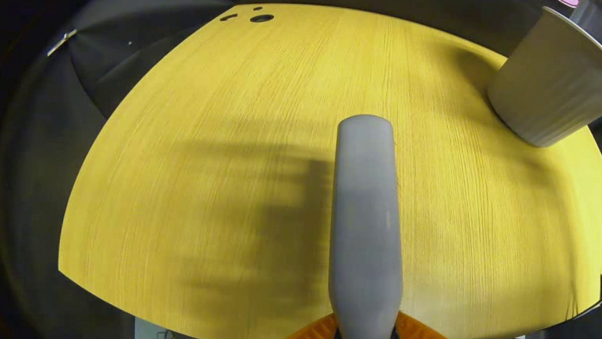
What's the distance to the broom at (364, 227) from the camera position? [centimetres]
Approximately 11.1 centimetres.
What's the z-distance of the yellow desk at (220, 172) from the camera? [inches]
It's 10.5 inches away.
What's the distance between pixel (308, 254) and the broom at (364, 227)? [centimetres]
12.4 centimetres or so.
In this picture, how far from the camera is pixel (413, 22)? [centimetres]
I'd say 48.0 centimetres.
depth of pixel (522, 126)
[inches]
It's 10.7 inches away.
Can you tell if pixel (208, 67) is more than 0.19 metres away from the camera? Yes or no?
yes
